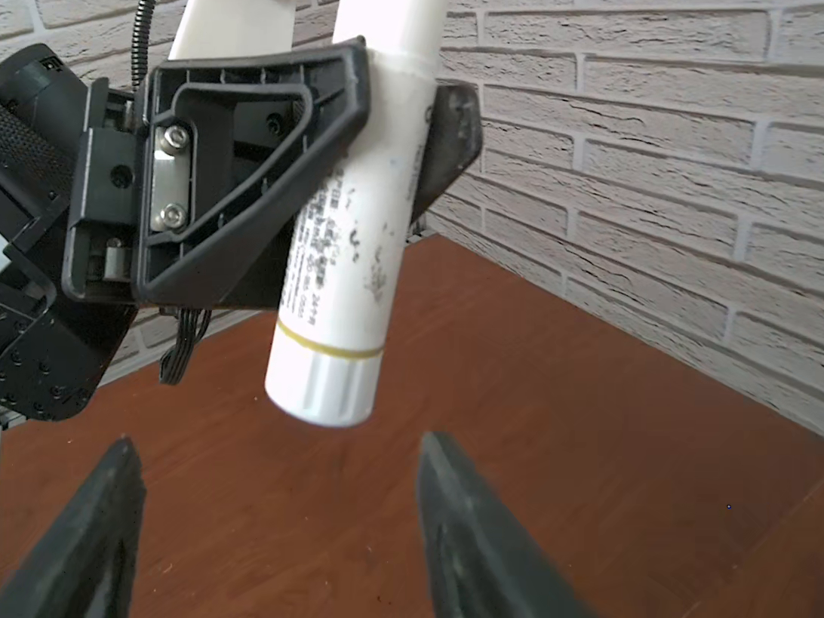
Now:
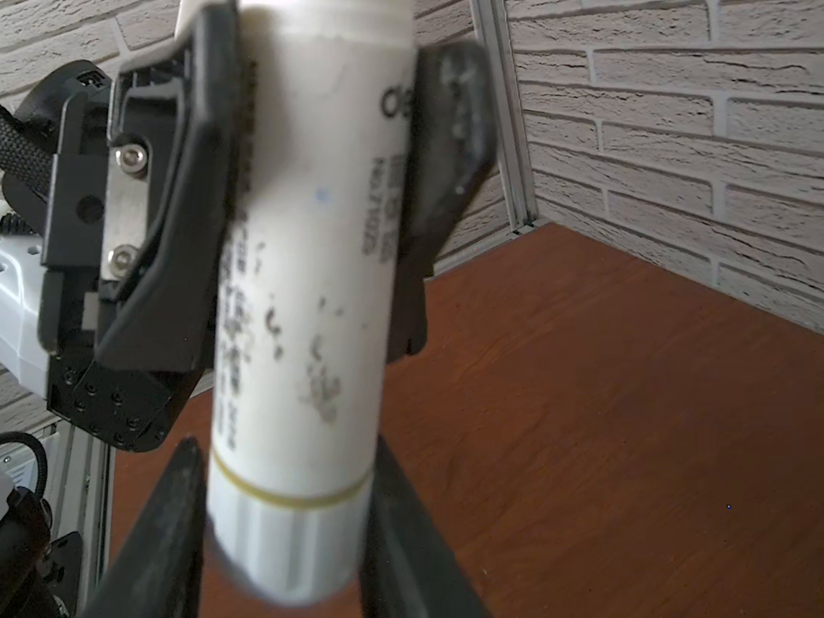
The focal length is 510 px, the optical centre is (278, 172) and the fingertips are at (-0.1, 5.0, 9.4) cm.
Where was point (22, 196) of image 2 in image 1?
out of view
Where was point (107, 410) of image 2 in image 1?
[31, 379]
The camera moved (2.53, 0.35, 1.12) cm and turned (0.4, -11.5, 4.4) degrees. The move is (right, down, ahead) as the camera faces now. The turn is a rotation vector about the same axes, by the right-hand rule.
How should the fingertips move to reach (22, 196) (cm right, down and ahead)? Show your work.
Match in image 1: out of view, so can't triangulate
Depth by eye ≈ 20.2 cm
Right of the camera = (x − centre x) × depth ÷ focal length = (22 − 278) × 20.2 ÷ 510 = -10.1 cm
Down from the camera = (y − centre y) × depth ÷ focal length = (196 − 172) × 20.2 ÷ 510 = 1.0 cm
Offset = (right, down, depth) − fingertips = (-10.1, 1.0, 20.2) − (-0.1, 5.0, 9.4) = (-10.0, -4.0, 10.8) cm
Would the fingertips close on that exact spot? no
